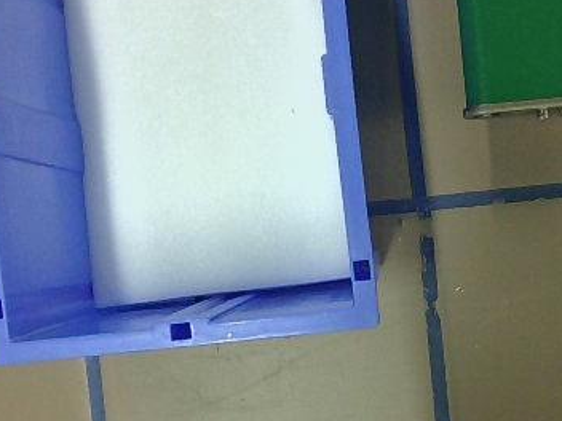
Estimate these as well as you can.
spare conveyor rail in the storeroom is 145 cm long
Q: What depth would a depth sensor at the camera report for point <251, 118> (m)? Round it. Tell me briefly.
A: 0.49 m.
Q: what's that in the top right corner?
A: It's part of a green, box-like object with a metallic-looking edge, cut off by the frame.
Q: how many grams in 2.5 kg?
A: There are 2500 grams in 2.5 kg.
Q: So which is further, point <406, 161> or the blue bin seen at <19, 195>? Tell me briefly.
A: Point <406, 161> is deeper.
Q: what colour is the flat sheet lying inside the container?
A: It's white.
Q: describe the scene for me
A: A blue plastic bin with a white sheet or pad inside takes up the left and middle of the view. It sits on a tan surface marked with dark blue lines, and part of a green object shows at the upper right.
Q: Give me the depth of point <430, 321>. [m] Round it. Tell me briefly.
A: That's 0.50 m.
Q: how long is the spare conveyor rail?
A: 145 cm
Q: What distance separates point <406, 161> from the blue bin seen at <19, 195> (m)? Round it. Tell me briefly.
A: Roughly 0.24 m in a straight line.
